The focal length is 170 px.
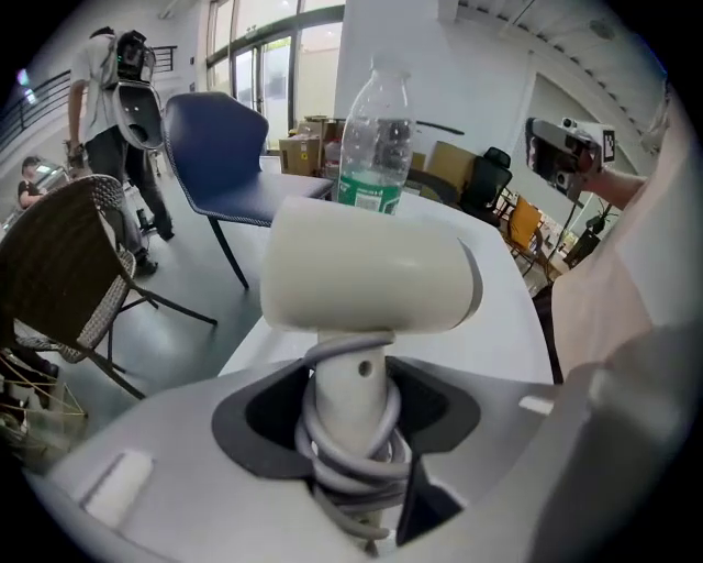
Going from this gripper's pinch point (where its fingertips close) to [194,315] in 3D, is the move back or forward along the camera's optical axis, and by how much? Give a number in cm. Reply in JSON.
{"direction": "forward", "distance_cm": 68.6}

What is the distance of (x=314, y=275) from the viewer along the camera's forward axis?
0.068 m

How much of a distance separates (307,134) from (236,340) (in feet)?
8.076

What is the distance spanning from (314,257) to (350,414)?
79mm

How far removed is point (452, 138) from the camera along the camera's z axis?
1.535m

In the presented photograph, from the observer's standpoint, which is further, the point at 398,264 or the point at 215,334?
the point at 215,334

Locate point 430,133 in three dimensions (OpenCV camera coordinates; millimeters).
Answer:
(1021, -1829, 1547)

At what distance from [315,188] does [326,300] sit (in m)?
0.573

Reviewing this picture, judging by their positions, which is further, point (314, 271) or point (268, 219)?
point (268, 219)

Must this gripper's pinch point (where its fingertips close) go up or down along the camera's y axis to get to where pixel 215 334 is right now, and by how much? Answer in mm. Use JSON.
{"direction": "down", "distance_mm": 301}

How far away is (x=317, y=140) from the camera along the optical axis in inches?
65.62

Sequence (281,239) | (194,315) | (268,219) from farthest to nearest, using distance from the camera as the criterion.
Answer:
(194,315) > (268,219) > (281,239)

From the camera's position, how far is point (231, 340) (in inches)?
34.02

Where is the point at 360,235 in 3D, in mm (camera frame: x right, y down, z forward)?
(5, -19, 70)

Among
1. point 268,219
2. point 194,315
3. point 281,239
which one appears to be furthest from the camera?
point 194,315

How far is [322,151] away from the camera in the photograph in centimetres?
179.5

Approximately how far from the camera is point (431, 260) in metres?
0.073

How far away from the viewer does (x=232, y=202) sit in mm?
432

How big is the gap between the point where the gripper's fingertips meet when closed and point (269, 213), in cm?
44.0

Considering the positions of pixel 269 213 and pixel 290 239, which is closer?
pixel 290 239

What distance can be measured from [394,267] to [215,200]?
64.0 cm

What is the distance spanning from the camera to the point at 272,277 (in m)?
0.068

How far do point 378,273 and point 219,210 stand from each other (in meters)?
0.564

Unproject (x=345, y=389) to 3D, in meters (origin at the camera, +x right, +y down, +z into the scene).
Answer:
(-0.001, 0.053, 0.071)

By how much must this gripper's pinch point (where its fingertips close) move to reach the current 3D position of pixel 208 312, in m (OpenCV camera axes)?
(-0.985, 0.178, 0.834)

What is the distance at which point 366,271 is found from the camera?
69 millimetres

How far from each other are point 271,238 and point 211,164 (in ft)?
2.134
